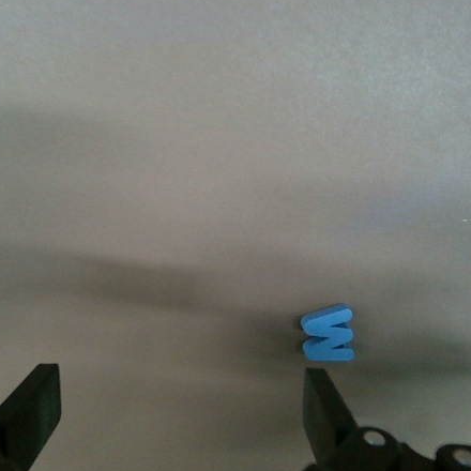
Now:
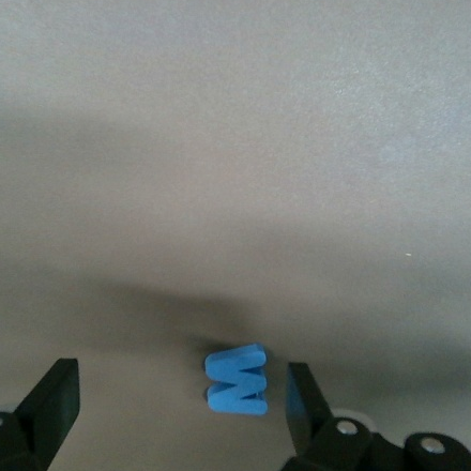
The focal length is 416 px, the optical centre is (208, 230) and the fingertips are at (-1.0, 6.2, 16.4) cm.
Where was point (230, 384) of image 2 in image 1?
[323, 338]
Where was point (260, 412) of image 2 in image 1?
[348, 358]
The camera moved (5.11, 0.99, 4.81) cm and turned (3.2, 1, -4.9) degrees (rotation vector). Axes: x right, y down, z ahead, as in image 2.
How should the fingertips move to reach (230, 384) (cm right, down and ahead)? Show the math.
Match in image 1: (323, 338)
Lens distortion: small
Corrected for the turn = (323, 338) rotated by (-3.2, -1, 4.9) degrees = (306, 372)
Shift in x = 306 - 230 = 76 px
Pixels from centre = 306 - 208 = 98 px
Depth = (focal length * move right - pixels from centre * move ahead) / shift = (416 * 5.11 - 98 * 4.81) / 76 = (2125.76 - 471.38) / 76 = 1654.38 / 76 = 21.8 cm
Right of the camera = (x - centre x) * depth / focal length = (230 - 208) * 21.8 / 416 = 1.2 cm
Down from the camera = (y - centre y) * depth / focal length = (384 - 230) * 21.8 / 416 = 8.1 cm
Offset = (right, down, depth) - fingertips = (1.2, 8.1, 21.8) - (-1.0, 6.2, 16.4) = (2.2, 1.9, 5.4) cm
Between the fingers? no
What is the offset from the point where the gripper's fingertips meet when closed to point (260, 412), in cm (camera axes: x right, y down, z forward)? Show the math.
Match in image 1: (348, 358)
Lens distortion: small
Corrected for the turn = (348, 358) rotated by (-3.2, -1, 4.9) degrees = (330, 395)
Shift in x = 330 - 260 = 70 px
Pixels from centre = 330 - 208 = 122 px
Depth = (focal length * move right - pixels from centre * move ahead) / shift = (416 * 5.11 - 122 * 4.81) / 70 = (2125.76 - 586.82) / 70 = 1538.94 / 70 = 22.0 cm
Right of the camera = (x - centre x) * depth / focal length = (260 - 208) * 22.0 / 416 = 2.8 cm
Down from the camera = (y - centre y) * depth / focal length = (412 - 230) * 22.0 / 416 = 9.6 cm
Offset = (right, down, depth) - fingertips = (2.8, 9.6, 22.0) - (-1.0, 6.2, 16.4) = (3.8, 3.4, 5.6) cm
Between the fingers? no
